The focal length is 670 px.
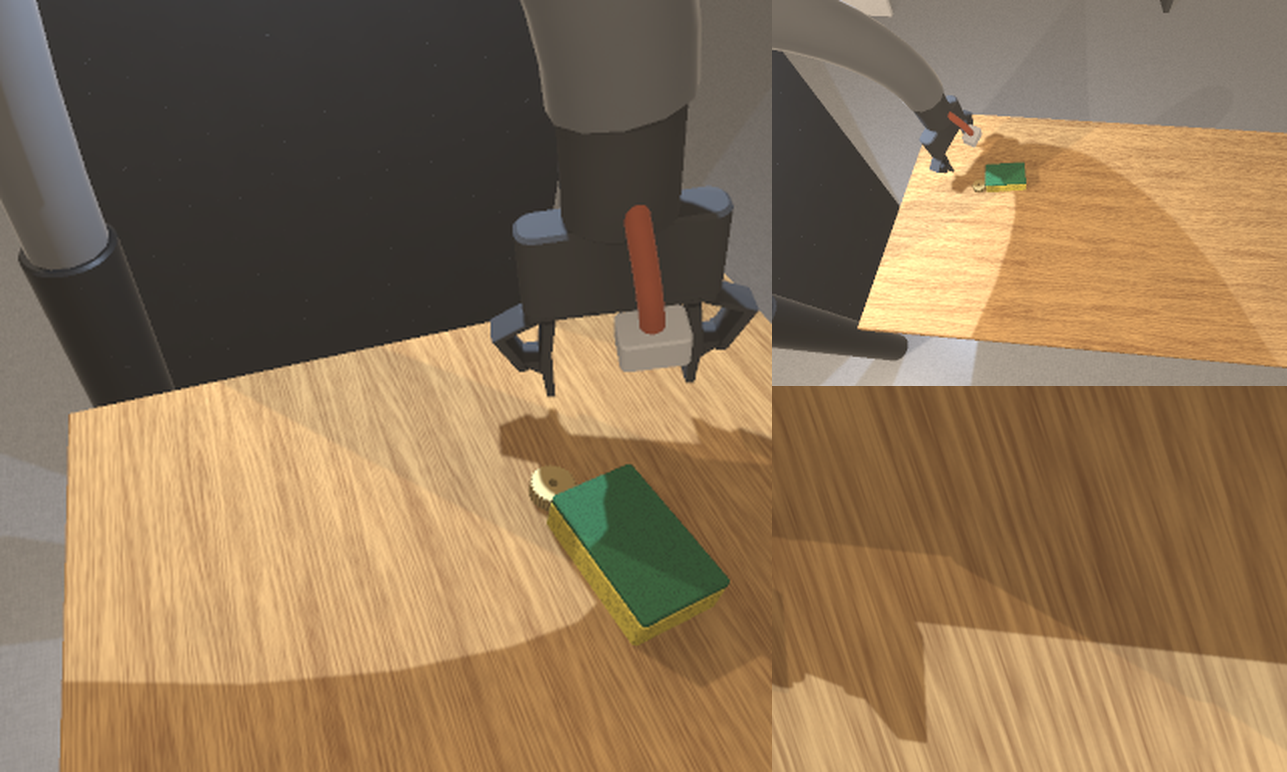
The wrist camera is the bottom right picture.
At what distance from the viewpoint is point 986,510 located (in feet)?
0.417

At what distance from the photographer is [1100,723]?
0.125m

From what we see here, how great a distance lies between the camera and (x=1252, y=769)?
0.116 metres

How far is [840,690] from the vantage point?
0.471 ft

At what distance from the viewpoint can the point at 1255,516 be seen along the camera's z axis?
4.34 inches

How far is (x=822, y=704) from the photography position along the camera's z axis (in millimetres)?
146

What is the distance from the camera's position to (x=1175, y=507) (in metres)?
0.115

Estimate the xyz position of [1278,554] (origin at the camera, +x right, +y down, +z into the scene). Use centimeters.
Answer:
(4.2, -0.4, 11.0)

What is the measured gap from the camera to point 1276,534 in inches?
4.30

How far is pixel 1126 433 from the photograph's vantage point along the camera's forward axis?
0.116 m
